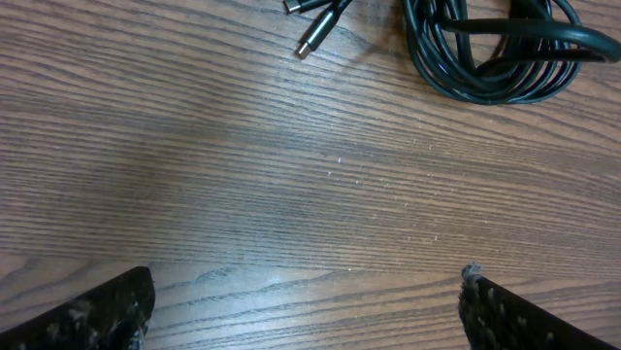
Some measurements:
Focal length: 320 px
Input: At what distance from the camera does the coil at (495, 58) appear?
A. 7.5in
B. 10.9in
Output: A. 7.5in
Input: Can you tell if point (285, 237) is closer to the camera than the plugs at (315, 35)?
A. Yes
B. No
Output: B. No
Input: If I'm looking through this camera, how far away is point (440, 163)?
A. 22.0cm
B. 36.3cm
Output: A. 22.0cm
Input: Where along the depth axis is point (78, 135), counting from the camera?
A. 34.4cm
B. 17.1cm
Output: B. 17.1cm
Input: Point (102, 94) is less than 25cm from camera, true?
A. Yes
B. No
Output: A. Yes
